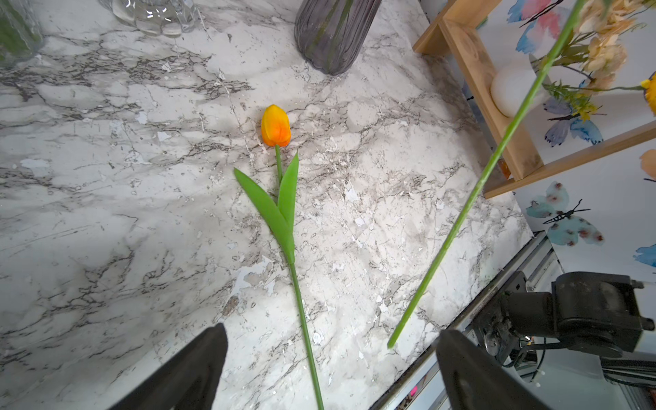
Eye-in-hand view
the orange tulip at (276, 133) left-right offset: 6 centimeters left
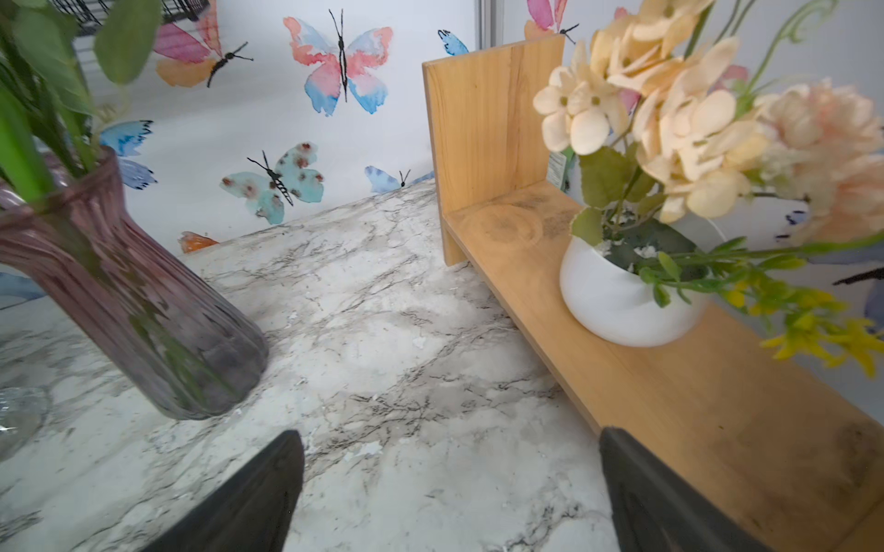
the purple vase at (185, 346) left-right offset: 22 centimeters left
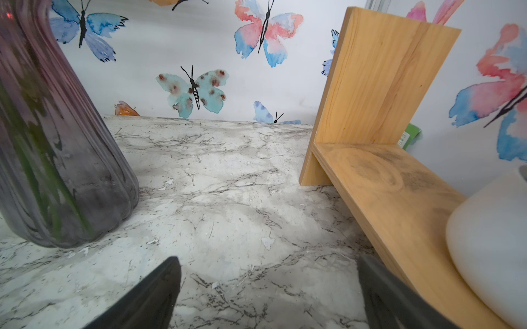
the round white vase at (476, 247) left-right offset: 14 centimeters right
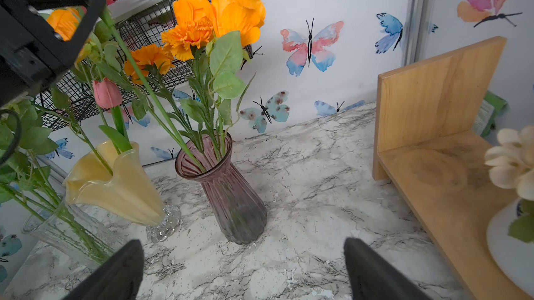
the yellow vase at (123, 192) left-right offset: 21 centimeters left
